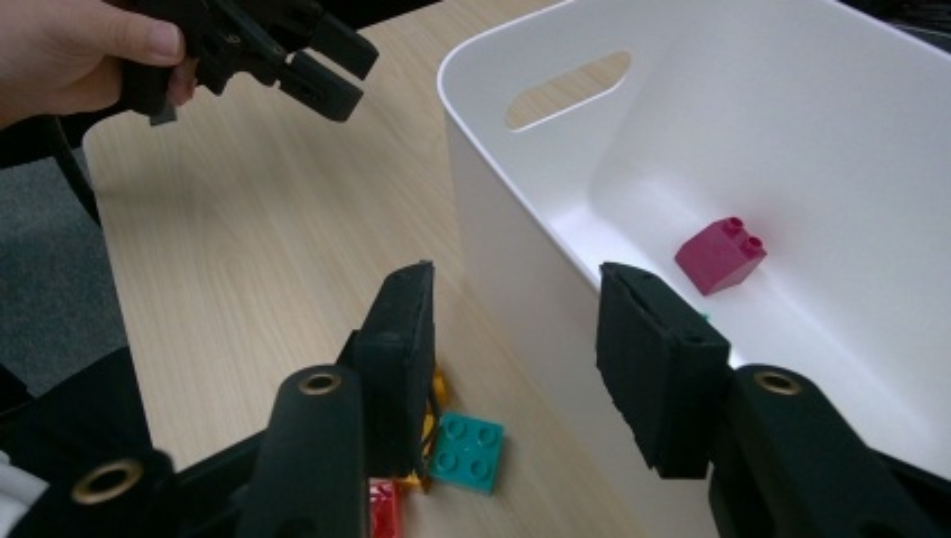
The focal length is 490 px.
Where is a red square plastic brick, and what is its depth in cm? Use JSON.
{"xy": [721, 254], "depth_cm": 28.2}
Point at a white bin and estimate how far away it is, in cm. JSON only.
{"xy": [770, 119], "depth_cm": 26.0}
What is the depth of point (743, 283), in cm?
30.1
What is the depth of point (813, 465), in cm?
5.3
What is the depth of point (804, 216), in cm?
27.0
